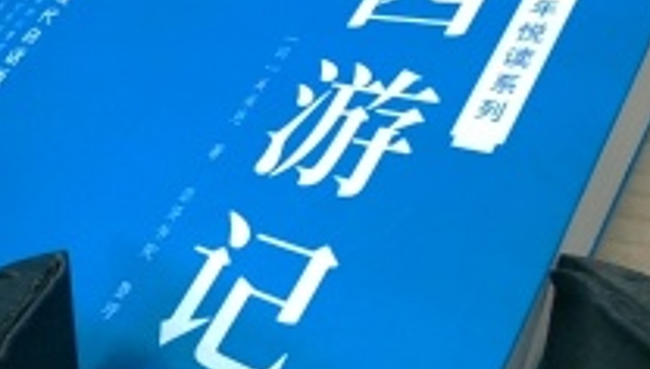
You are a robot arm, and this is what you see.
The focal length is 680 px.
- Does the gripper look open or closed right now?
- The gripper looks open, with its two dark fingers spread far apart.
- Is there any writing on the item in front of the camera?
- Yes, there are Chinese characters printed on it.
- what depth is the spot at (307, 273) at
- Around 8.7 centimeters
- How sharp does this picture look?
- The picture is a bit soft and low in resolution, so the large print is clear but the smallest print is hard to read.
